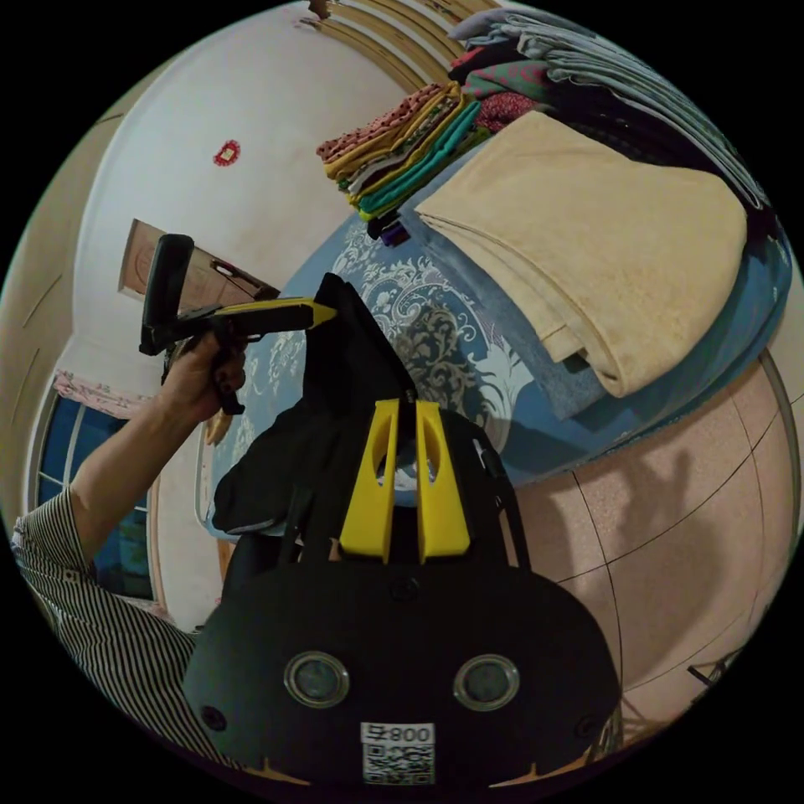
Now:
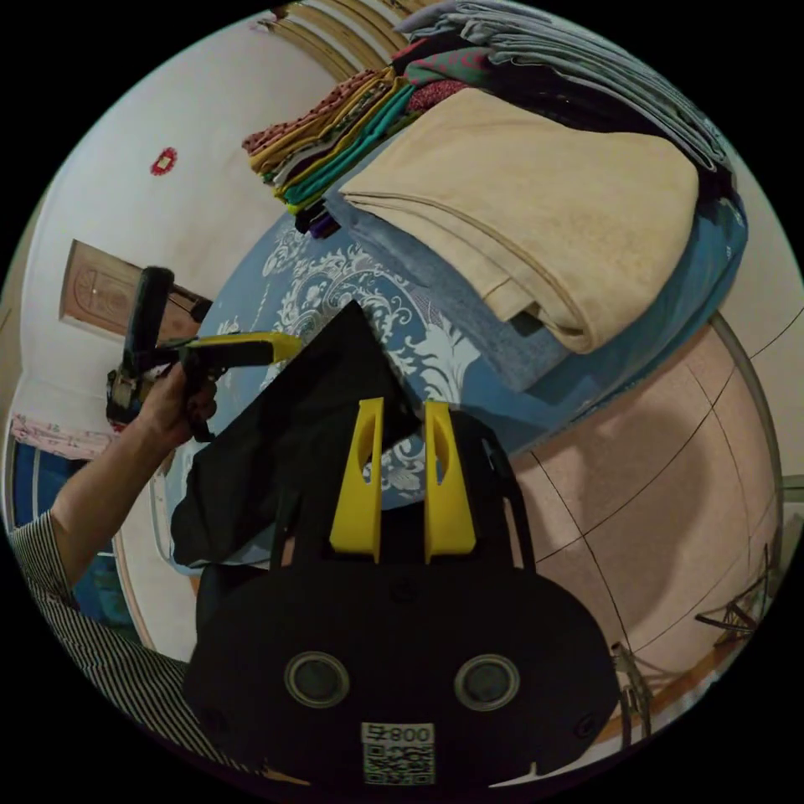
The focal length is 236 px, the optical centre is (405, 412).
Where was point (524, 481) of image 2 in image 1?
[557, 501]
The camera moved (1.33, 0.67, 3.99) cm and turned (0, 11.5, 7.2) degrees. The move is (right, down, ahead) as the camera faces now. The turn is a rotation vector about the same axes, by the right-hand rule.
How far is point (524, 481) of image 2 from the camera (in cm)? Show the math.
Same point in image 1: (557, 501)
Lens distortion: too large to triangulate
Depth by eye ≈ 75.1 cm
